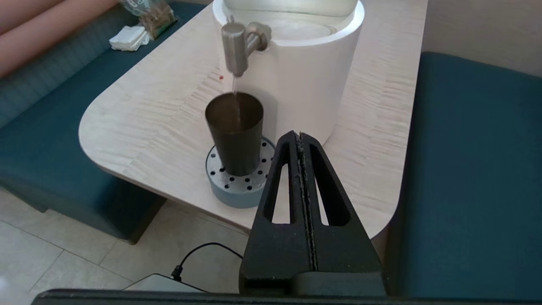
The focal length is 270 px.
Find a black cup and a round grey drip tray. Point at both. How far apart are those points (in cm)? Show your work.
Black cup: at (234, 112), depth ≈ 39.5 cm
Round grey drip tray: at (238, 189), depth ≈ 41.7 cm
Offset across the image ≈ 11.4 cm
Depth offset = 41.7 - 39.5 = 2.2 cm
Distance = sqrt(offset across the image^2 + depth offset^2) = sqrt(11.4^2 + 2.2^2) = 11.6 cm
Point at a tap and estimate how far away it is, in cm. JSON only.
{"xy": [236, 39], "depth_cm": 27.7}
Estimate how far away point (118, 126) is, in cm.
55.5
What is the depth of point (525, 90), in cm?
109.5
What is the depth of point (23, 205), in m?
1.31
